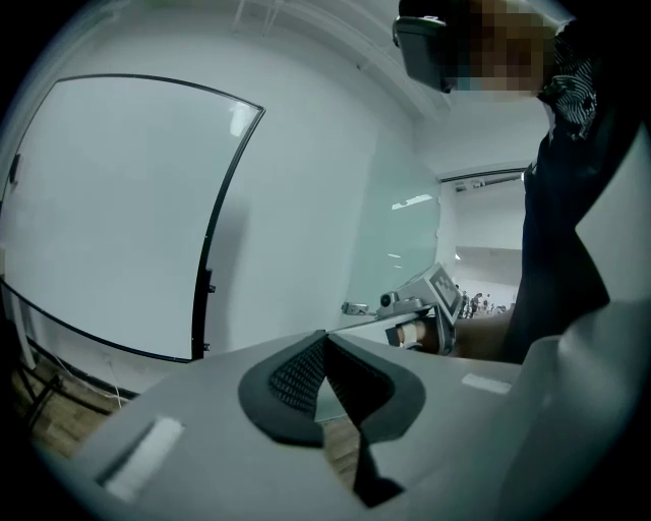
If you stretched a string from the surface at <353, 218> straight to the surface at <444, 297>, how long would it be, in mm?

818 millimetres

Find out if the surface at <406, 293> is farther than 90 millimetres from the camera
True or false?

true

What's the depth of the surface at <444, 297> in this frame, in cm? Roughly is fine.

16 centimetres

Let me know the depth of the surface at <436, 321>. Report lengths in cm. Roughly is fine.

14 centimetres

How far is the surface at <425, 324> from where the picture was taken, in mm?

150 millimetres

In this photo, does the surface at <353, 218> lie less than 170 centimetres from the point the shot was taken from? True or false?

true

